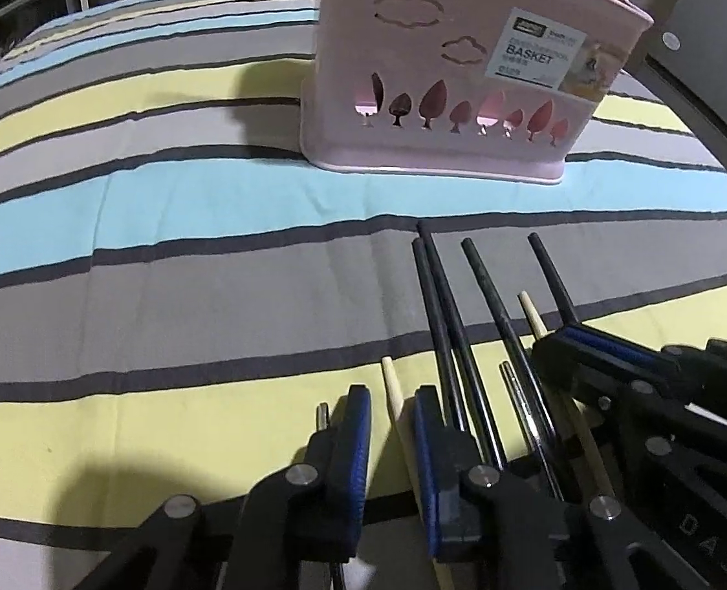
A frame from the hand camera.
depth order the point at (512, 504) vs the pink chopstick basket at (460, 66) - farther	The pink chopstick basket at (460, 66)
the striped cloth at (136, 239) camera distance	14.0 cm
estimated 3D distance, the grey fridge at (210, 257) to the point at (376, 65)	Not in this picture
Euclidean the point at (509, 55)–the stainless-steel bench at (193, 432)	Not found
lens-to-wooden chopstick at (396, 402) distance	12.4 cm
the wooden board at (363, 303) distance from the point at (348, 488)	No wooden board in this image
